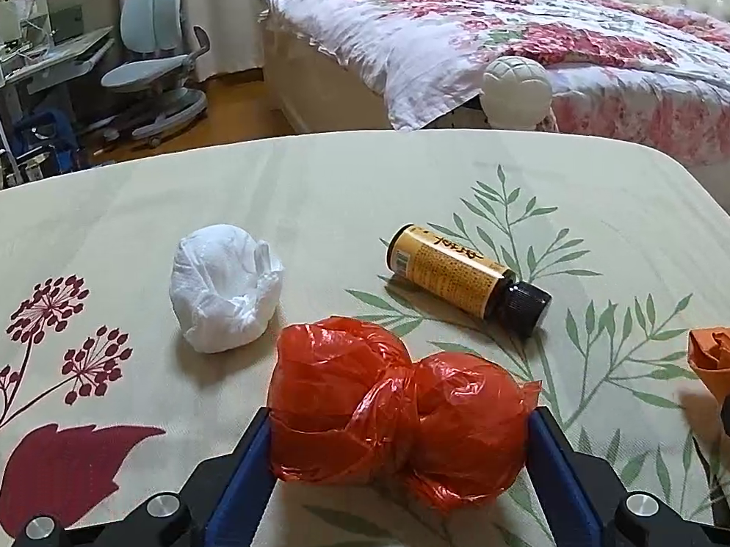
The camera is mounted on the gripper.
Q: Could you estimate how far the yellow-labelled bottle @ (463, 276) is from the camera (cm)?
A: Approx. 18 centimetres.
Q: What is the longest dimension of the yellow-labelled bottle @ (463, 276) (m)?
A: Approx. 0.07 metres.
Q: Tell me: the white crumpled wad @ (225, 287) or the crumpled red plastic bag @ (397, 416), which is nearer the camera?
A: The crumpled red plastic bag.
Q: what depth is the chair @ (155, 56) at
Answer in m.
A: Approx. 1.84 metres.
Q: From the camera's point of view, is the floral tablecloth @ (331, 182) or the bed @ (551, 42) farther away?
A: The bed.
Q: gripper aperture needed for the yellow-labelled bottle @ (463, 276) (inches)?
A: Approx. 1 inch.
